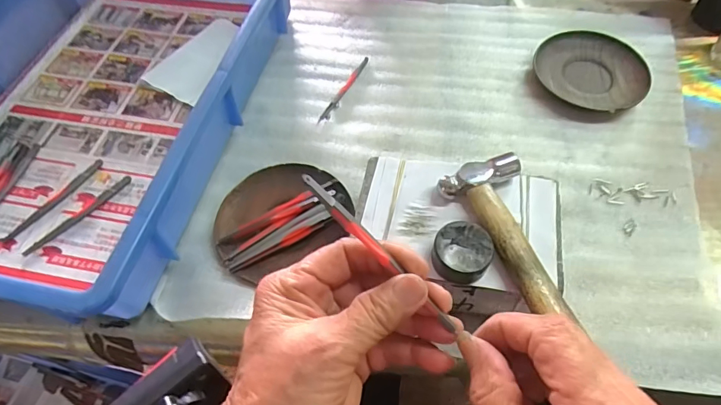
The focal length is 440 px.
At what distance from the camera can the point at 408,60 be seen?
487mm

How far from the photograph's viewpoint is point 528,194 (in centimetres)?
32.4

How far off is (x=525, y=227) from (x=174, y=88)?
0.369m

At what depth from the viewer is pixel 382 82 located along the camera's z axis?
472mm

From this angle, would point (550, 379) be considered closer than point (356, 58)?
Yes

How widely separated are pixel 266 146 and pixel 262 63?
4.19 inches

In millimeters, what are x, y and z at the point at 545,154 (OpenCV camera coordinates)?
(176, -46, 416)

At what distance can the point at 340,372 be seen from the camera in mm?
184

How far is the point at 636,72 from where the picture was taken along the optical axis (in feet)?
1.501

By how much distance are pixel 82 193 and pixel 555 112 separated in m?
0.462

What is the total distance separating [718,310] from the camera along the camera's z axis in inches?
13.16

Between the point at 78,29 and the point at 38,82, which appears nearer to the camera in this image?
the point at 38,82

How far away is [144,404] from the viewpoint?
0.195m

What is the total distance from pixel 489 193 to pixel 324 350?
178mm

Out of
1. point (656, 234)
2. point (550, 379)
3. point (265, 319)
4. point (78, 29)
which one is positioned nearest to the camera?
point (550, 379)

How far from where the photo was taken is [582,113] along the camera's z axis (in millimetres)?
444

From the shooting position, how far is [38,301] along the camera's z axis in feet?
0.888

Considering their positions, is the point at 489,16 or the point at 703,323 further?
the point at 489,16

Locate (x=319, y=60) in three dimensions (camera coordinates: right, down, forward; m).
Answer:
(-0.046, -0.160, 0.490)

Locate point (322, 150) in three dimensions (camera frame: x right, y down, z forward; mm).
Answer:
(-36, -50, 420)

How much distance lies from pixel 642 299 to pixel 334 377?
279 millimetres

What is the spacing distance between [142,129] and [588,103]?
0.452 metres

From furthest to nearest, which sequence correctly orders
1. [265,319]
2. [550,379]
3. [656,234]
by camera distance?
[656,234] → [265,319] → [550,379]
